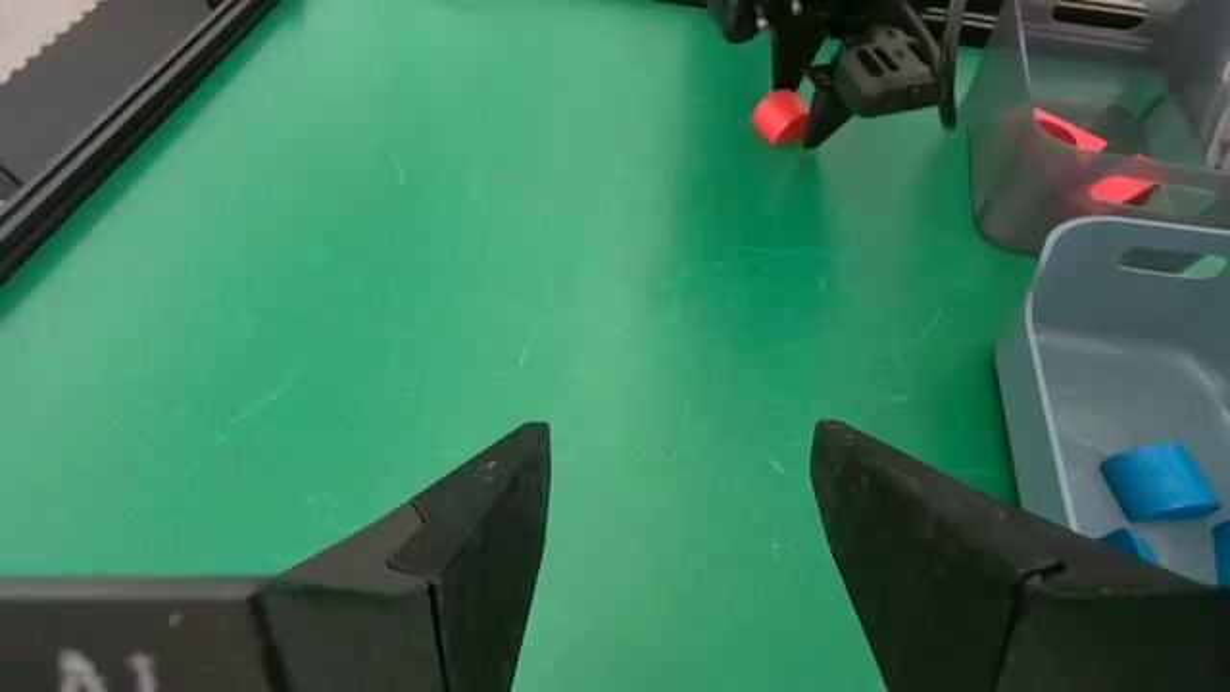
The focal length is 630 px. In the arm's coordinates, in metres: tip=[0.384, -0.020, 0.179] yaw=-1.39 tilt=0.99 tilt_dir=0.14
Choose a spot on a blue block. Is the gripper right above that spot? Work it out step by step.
Blue block: at (1156, 479)
Where the gripper would land: (619, 661)
Error right in the image ≈ 0.248 m
Error up in the image ≈ 0.074 m
Image right, in the arm's axes = (cos(yaw), sin(yaw)) = (cos(-1.39), sin(-1.39)) = (0.180, -0.984)
Image up, in the arm's axes = (-sin(yaw), cos(yaw)) = (0.984, 0.180)
Move = error right × image right + error up × image up = 0.248 × (0.180, -0.984) + 0.074 × (0.984, 0.180) = (0.117, -0.231) m
Target = tip + move = (0.384, -0.020) + (0.117, -0.231) = (0.501, -0.251) m
Length of the move = √(0.117² + (-0.231)²) = 0.259 m
Lined up (within 0.02 m)? 0.259 ≥ 0.02, so no
